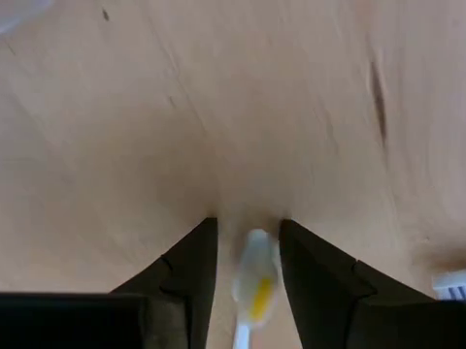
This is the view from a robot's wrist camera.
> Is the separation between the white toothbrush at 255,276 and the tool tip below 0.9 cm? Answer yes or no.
No
